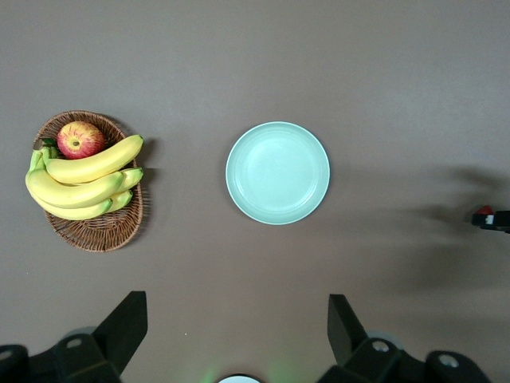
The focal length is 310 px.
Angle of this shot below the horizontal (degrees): 80°
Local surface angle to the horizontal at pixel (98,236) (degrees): 28°
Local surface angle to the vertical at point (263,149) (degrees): 89°
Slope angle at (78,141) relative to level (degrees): 4°
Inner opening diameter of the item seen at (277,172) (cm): 19 cm
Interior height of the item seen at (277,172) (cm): 2 cm
